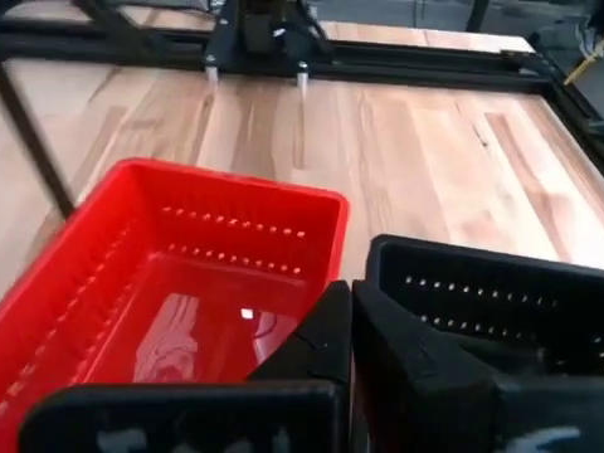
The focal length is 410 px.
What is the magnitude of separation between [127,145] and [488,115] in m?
0.397

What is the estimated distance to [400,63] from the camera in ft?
1.717

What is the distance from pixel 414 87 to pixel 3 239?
0.451 m

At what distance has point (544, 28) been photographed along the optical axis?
9.063 ft

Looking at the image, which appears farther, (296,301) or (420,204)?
(420,204)

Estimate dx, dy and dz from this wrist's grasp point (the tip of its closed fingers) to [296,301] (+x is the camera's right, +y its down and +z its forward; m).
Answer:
(-0.018, 0.030, 0.158)

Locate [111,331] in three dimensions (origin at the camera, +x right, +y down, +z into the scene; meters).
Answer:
(-0.115, 0.064, 0.250)

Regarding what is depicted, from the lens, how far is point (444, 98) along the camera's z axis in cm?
49.1

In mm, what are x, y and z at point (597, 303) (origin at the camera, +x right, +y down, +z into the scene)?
(136, 36, 183)

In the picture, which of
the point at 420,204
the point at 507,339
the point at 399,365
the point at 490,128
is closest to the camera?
the point at 399,365

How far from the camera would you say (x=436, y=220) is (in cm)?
34.9

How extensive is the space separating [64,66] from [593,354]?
22.29 inches

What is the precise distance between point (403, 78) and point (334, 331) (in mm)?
493

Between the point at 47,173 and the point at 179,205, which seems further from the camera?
the point at 179,205

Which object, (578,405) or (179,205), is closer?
(578,405)

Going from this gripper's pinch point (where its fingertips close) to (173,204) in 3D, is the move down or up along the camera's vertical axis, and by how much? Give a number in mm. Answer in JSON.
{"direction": "up", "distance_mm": 32}

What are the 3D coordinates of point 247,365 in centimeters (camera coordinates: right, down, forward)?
(-3.2, 8.2, 24.2)

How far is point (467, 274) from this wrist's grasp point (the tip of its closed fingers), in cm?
10.3

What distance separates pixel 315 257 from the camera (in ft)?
0.855

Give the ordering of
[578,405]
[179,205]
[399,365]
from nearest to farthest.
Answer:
[578,405] → [399,365] → [179,205]

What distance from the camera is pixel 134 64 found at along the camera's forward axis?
1.611 ft

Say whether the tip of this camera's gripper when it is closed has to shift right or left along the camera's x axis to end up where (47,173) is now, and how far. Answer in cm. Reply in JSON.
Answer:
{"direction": "left", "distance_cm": 13.7}

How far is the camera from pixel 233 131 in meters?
0.420

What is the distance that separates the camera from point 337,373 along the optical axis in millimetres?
61

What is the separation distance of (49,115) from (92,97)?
0.047 m

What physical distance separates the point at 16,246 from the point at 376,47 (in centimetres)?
46.7

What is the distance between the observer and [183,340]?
9.95 inches
